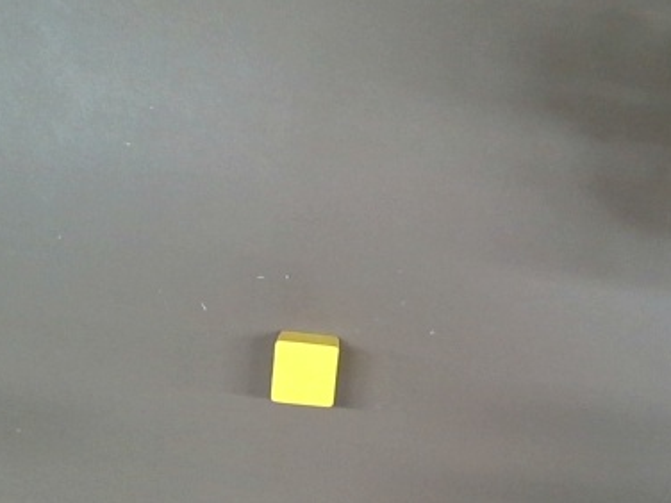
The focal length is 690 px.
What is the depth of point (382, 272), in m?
0.579
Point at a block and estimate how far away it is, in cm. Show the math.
Location: (306, 370)
Opposite edges: (272, 366), (338, 372)
Size in pixels = √((338 - 272)² + (372 - 366)²) = 66 px
Real size ≈ 5.0 cm
Depth = focal length × real size / size in pixels = 690 × 5.0 / 66 = 52.3 cm
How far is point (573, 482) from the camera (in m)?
0.616
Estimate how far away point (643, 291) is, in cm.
59.0
